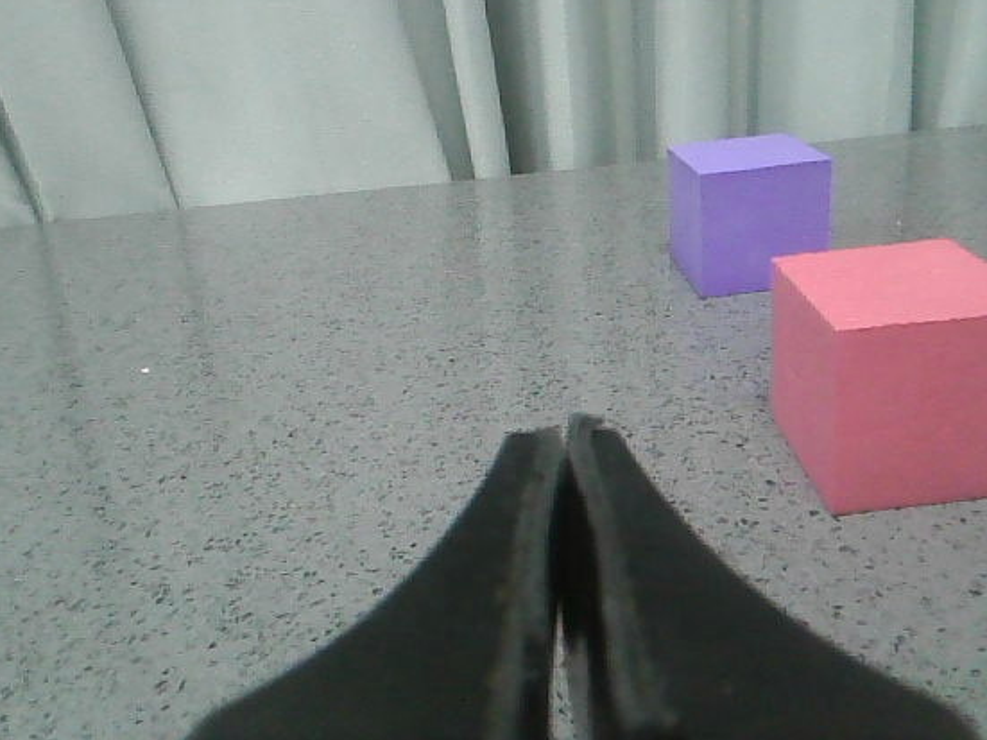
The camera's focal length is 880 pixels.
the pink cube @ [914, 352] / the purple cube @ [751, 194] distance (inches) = 6.5
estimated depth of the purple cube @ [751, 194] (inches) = 15.3
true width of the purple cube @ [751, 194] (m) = 0.076
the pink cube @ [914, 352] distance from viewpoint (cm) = 23.4
